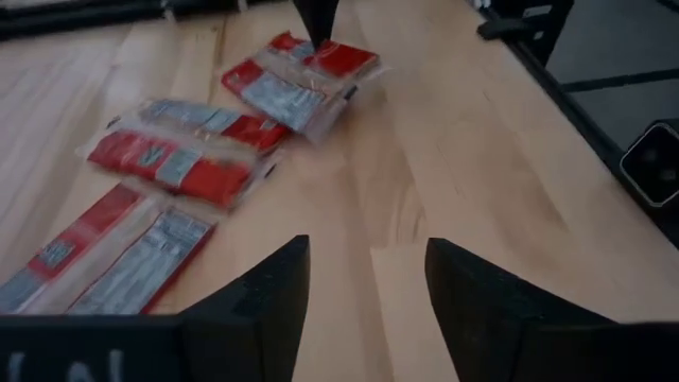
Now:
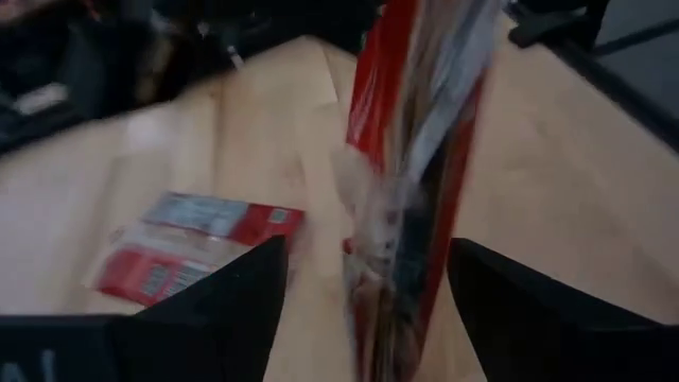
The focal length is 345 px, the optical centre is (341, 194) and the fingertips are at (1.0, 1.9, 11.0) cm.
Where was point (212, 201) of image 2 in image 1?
[207, 108]
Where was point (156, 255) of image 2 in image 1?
[153, 139]
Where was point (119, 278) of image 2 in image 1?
[115, 152]
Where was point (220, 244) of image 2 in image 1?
[213, 139]
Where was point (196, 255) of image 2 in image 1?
[192, 142]
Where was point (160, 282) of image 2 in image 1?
[156, 159]
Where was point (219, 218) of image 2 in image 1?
[213, 120]
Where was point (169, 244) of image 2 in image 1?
[165, 133]
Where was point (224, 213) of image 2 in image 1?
[218, 117]
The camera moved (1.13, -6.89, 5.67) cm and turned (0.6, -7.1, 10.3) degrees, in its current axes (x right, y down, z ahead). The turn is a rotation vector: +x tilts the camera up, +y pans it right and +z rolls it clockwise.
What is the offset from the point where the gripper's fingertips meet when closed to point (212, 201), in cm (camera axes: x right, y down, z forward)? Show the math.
Match in image 1: (207, 108)
Lens distortion: small
With the camera's turn undone = (207, 108) rotated by (-0.6, 7.1, -10.3) degrees = (242, 136)
Disparity in y = 136 - 201 = -65 px
Pixels from centre = 136 - 194 = -58 px
Depth = (focal length · move down - pixels from centre · move ahead) / disparity = (345 · (-6.89) - (-58) · 5.67) / (-65) = (-2377.05 - (-328.86)) / (-65) = -2048.19 / (-65) = 31.5 cm
Right of the camera = (x - centre x) · depth / focal length = (212 - 341) · 31.5 / 345 = -11.8 cm
Down from the camera = (y - centre y) · depth / focal length = (201 - 194) · 31.5 / 345 = 0.6 cm
From the fingertips = (right, down, depth) - fingertips = (-11.8, 0.6, 31.5) - (1.0, 1.9, 11.0) = (-12.8, -1.3, 20.5) cm
Between the fingers? no
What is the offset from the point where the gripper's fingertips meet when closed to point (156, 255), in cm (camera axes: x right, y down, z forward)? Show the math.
Match in image 1: (153, 139)
Lens distortion: small
With the camera's turn undone = (153, 139) rotated by (-0.6, 7.1, -10.3) degrees = (199, 175)
Disparity in y = 175 - 255 = -80 px
Pixels from centre = 175 - 194 = -19 px
Depth = (focal length · move down - pixels from centre · move ahead) / disparity = (345 · (-6.89) - (-19) · 5.67) / (-80) = (-2377.05 - (-107.73)) / (-80) = -2269.32 / (-80) = 28.4 cm
Right of the camera ≈ -15.4 cm
Down from the camera ≈ 5.1 cm
From the fingertips = (right, down, depth) - fingertips = (-15.4, 5.1, 28.4) - (1.0, 1.9, 11.0) = (-16.4, 3.2, 17.4) cm
Between the fingers? no
